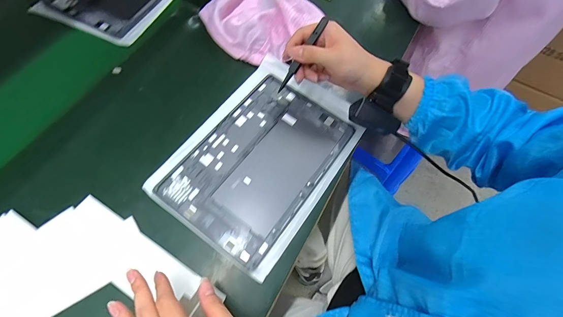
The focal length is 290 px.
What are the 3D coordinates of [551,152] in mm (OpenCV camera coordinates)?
(233, -5, 252)

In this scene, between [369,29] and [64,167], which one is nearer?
[64,167]

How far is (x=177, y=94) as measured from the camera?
1.534 ft

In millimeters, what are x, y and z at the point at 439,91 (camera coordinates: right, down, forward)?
(209, -88, 386)

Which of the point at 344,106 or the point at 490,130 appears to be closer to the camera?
the point at 490,130

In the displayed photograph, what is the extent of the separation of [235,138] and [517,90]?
45.51 inches

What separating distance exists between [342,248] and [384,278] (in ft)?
0.828

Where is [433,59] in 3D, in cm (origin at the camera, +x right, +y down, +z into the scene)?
(32.6, -21.3, 62.6)

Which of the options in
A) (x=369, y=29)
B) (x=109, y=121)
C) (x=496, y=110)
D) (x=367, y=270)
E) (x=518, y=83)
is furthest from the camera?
(x=518, y=83)

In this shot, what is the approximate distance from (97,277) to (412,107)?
45.2 centimetres

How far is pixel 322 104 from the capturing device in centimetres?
45.9

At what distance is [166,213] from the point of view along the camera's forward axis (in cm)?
37.8

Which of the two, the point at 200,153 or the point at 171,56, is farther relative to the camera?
the point at 171,56

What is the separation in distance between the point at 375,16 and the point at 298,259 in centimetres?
70.5

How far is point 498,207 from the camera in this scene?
24.8cm

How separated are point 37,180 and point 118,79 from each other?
182 mm

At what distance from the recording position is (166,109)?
45.1 centimetres

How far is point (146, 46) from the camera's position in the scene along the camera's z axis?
502 millimetres

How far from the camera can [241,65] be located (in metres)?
0.498

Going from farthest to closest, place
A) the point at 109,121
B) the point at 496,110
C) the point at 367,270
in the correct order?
the point at 367,270 > the point at 109,121 > the point at 496,110

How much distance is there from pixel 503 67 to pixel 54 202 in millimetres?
840

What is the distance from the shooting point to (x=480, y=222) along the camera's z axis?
0.836ft

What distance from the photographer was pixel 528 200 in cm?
23.0
